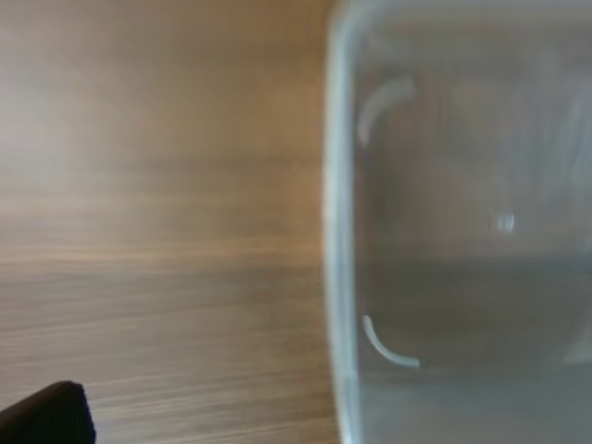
Question: Say the depth of the surface at (452, 217).
Answer: Roughly 27.3 cm

Question: Find the distance between the surface at (452, 217) and the surface at (496, 50).
Answer: Roughly 8.7 cm

Question: Depth estimate for the surface at (496, 50), please.
Answer: Roughly 26.3 cm

Question: How far is the surface at (130, 301) from me, looking through this camera?
Answer: Roughly 27.6 cm

Question: How far does the surface at (157, 334) lie from the point of view of this shot?
Answer: Roughly 27.8 cm

Question: Distance of the surface at (215, 184) from the lens?
Answer: Roughly 26.9 cm

Question: Tell me the distance from the camera to the surface at (564, 169).
Answer: Roughly 27.0 cm

Question: From this vantage point, how far off is the surface at (419, 197)?
Answer: Roughly 27.1 cm

